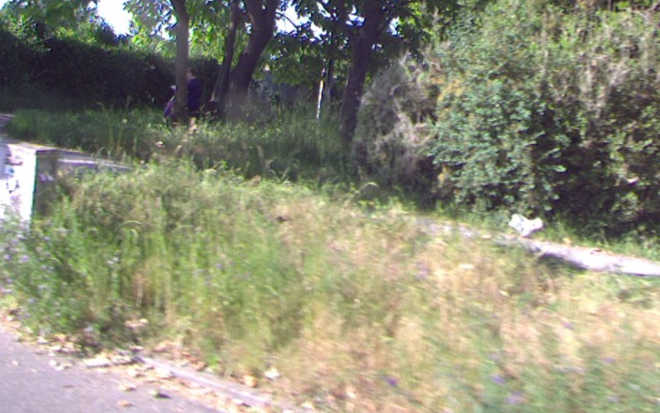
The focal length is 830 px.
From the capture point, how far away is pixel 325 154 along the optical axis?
532 inches

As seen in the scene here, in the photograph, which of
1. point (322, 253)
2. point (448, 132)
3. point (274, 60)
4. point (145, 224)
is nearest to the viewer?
point (322, 253)

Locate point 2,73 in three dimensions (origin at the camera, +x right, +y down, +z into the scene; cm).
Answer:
(-804, -314, 2032)

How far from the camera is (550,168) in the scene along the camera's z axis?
9.33m

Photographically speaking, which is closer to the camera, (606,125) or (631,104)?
(606,125)

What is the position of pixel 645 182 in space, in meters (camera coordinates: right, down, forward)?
(3.41, -0.26, 8.95)

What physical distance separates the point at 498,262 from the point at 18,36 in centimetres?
1879

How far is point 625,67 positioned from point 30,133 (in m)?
9.58

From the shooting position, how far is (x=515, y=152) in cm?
915

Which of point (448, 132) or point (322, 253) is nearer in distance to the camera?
point (322, 253)

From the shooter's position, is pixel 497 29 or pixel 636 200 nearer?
pixel 636 200

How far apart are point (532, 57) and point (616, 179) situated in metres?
1.61

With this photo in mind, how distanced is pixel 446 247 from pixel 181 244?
5.92 ft

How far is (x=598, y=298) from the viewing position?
526 cm

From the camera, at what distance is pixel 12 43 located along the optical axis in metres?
20.3

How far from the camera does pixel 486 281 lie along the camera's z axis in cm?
521

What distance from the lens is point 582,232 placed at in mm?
9221

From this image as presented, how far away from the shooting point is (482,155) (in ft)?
29.8

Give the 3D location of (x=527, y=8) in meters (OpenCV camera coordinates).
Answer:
(2.34, -2.25, 9.65)

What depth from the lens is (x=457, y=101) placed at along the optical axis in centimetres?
949

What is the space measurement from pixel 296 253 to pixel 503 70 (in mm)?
4586

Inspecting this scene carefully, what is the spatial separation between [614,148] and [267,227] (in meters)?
5.03

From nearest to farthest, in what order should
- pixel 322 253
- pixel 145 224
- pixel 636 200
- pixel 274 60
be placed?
1. pixel 322 253
2. pixel 145 224
3. pixel 636 200
4. pixel 274 60
